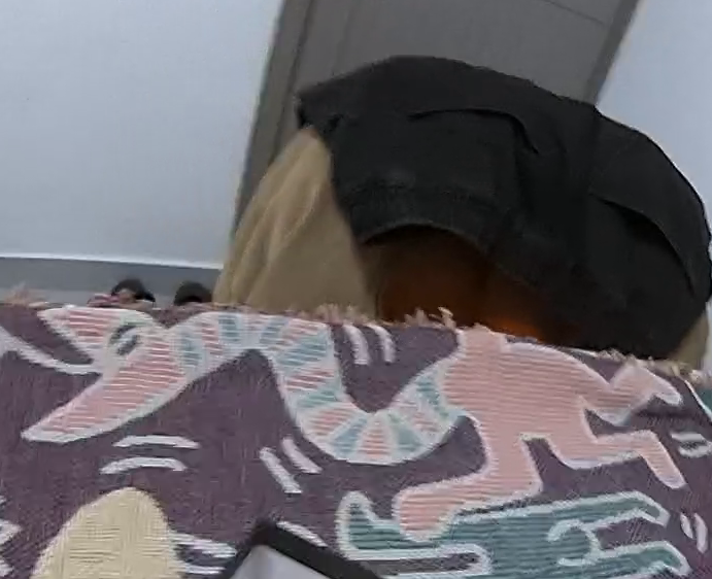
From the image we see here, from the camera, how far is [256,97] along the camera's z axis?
153.8 centimetres

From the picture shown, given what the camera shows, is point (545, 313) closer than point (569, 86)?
Yes

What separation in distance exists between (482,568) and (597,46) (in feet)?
5.474

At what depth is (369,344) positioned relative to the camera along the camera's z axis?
40.6 centimetres

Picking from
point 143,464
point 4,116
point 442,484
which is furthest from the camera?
point 4,116

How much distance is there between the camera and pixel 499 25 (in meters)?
1.533

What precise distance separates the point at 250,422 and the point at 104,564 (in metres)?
0.122

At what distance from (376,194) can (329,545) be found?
1.103ft

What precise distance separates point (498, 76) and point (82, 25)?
1117 mm

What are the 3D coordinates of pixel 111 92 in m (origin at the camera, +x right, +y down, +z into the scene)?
(-0.597, -0.510, 1.441)

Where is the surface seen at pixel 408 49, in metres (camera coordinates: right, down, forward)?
(0.121, -0.616, 1.534)

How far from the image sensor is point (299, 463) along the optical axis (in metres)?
0.331

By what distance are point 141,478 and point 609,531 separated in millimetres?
270

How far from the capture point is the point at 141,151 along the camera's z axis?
5.073 feet

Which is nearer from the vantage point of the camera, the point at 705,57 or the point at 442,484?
the point at 442,484

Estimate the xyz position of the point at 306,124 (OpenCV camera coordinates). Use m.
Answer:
(-0.051, -0.171, 0.637)

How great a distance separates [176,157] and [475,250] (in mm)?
1119

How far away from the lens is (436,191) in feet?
1.855

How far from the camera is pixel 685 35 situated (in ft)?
4.399

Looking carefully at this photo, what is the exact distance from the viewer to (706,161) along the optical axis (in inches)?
49.42

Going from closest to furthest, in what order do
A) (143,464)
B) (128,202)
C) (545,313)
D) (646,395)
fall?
(143,464) < (646,395) < (545,313) < (128,202)

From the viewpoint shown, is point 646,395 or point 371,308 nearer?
point 646,395

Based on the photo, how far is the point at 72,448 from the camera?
30.0 cm
